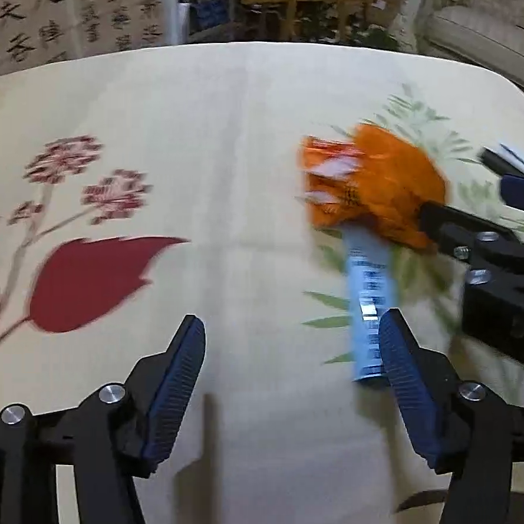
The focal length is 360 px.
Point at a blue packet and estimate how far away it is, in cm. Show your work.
Pixel: (372, 292)
Endpoints: (349, 302), (396, 298)
Span in pixels = √((396 - 349)² + (302 - 298)²) = 47 px
Actual span ≈ 2.1 cm
Depth = focal length × actual span / span in pixels = 360 × 2.1 / 47 = 16.1 cm
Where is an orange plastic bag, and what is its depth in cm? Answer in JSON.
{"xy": [375, 180], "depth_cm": 15.5}
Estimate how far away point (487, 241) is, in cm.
10.9
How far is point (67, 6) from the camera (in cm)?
66.6
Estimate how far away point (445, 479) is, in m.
0.106
